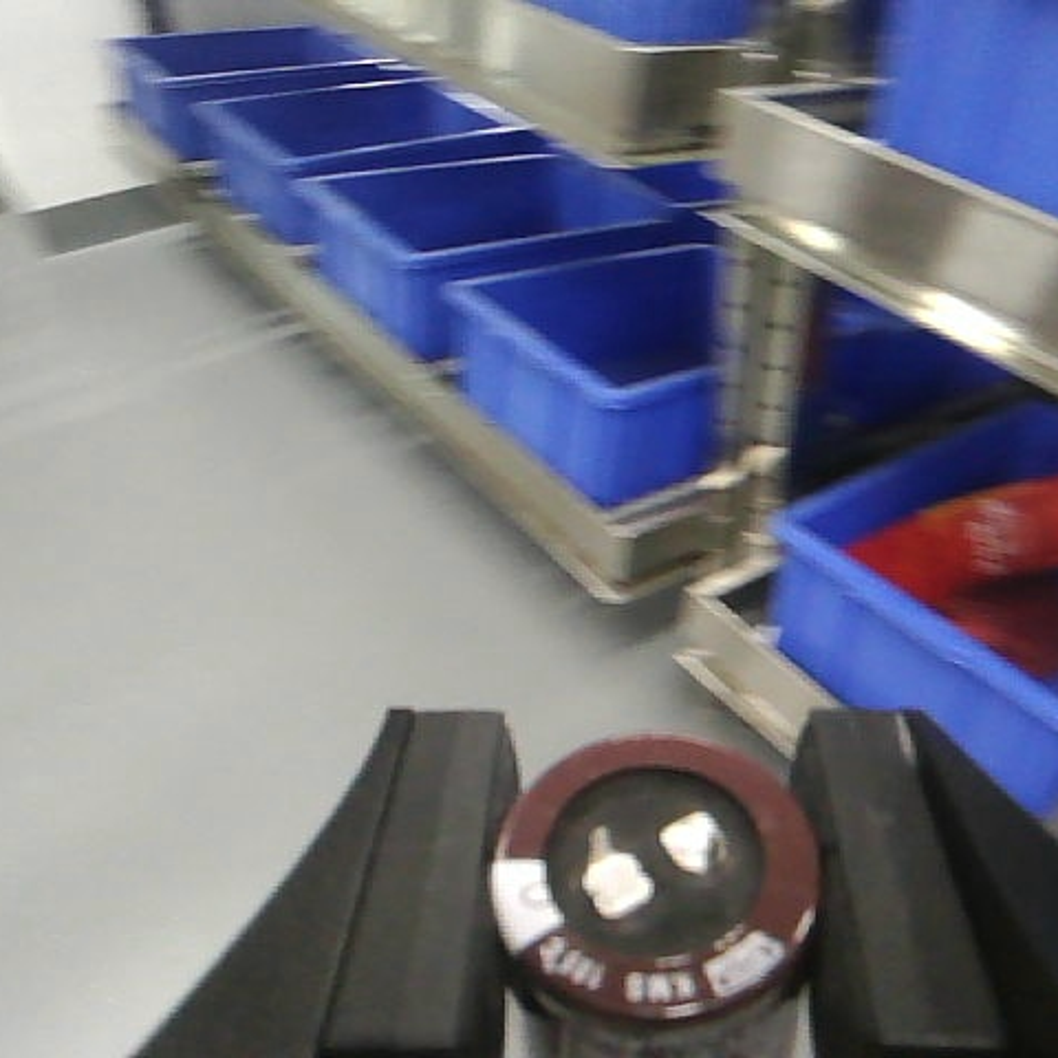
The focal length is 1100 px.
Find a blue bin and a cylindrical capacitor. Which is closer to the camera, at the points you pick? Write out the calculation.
Blue bin: pixel (618, 424), depth: about 123.4 cm
Cylindrical capacitor: pixel (657, 880), depth: about 10.8 cm
Compare the depths: 10.8 < 123.4
Closer: cylindrical capacitor
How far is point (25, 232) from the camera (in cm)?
255.1
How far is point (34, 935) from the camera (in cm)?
116.8
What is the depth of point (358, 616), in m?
1.577
